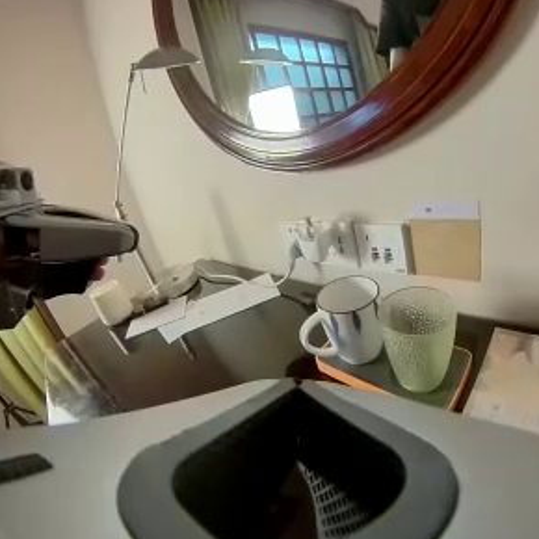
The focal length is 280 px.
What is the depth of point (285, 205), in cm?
56.7
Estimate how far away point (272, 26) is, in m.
0.40
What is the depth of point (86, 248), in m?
0.19
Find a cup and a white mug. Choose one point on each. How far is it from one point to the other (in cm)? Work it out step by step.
Cup: at (419, 318), depth ~ 28.9 cm
White mug: at (344, 315), depth ~ 29.5 cm
Offset across the image ~ 8.3 cm
Depth offset = 29.5 - 28.9 = 0.6 cm
Total distance = sqrt(offset across the image**2 + depth offset**2) = sqrt(8.3**2 + 0.6**2) = 8.3 cm
